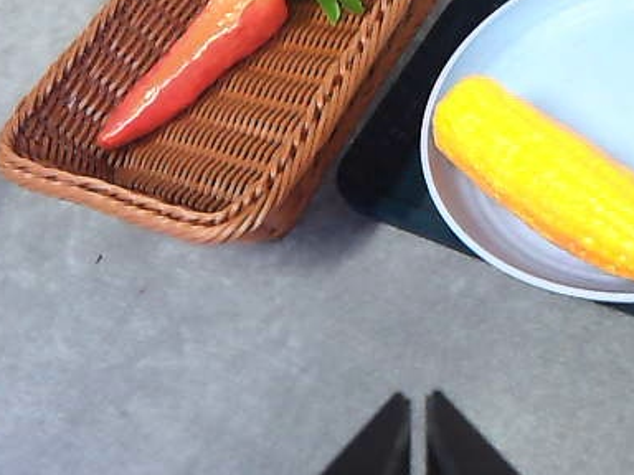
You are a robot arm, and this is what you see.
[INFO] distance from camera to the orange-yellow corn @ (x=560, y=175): 0.292 m
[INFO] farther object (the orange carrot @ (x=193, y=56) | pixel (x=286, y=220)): the orange carrot @ (x=193, y=56)
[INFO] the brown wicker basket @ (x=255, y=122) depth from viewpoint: 0.435 m
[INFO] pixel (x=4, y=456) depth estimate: 0.394 m
